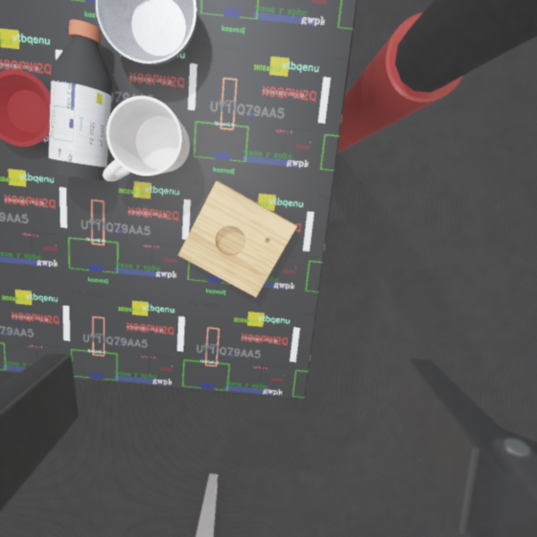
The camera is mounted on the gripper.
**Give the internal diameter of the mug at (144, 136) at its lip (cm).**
7.2 centimeters.

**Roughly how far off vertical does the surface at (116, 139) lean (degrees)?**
5°.

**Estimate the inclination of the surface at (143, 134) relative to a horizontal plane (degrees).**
1°.

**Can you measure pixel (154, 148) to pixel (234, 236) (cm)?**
14.0 centimeters.

